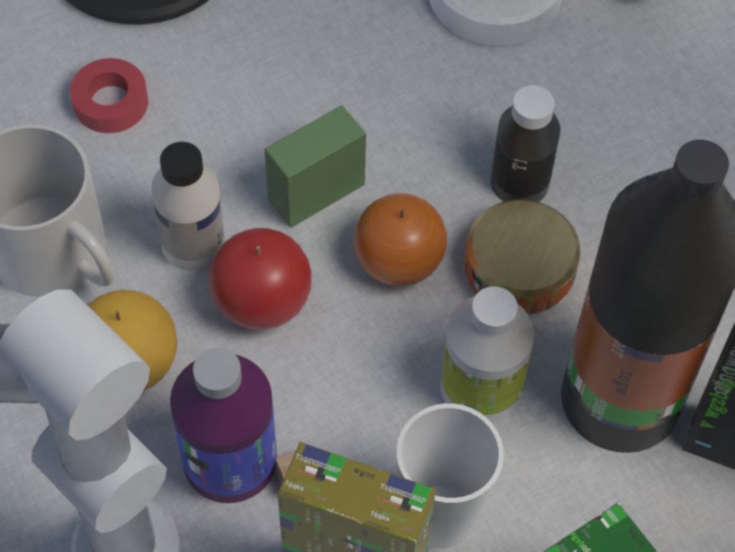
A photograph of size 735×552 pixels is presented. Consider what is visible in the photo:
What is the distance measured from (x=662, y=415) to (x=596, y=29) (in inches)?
15.03

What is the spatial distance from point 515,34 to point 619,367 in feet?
1.229

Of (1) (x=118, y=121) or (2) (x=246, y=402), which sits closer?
(2) (x=246, y=402)

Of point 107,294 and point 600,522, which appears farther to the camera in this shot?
point 107,294

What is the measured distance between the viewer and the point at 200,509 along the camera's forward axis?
3.797 feet

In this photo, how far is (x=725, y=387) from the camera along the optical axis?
108.5 cm

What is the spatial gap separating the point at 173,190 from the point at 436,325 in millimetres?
221

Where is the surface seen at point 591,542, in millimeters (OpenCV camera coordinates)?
(138, 163, 1014)

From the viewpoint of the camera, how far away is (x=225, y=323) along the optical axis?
1.230 m

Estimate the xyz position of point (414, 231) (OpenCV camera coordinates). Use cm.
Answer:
(3.4, -3.3, 119.9)

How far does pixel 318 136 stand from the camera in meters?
1.226

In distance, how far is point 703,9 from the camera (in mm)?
1383

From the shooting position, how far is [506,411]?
46.69 inches

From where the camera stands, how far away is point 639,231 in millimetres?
975

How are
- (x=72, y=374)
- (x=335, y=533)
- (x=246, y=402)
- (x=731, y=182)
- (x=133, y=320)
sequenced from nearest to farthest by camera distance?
(x=72, y=374) < (x=335, y=533) < (x=246, y=402) < (x=133, y=320) < (x=731, y=182)

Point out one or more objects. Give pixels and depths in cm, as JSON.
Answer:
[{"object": "bottle", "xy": [187, 208], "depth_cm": 117.8}]

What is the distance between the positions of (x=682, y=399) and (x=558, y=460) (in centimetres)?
10.4

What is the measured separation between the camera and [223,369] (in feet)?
3.444
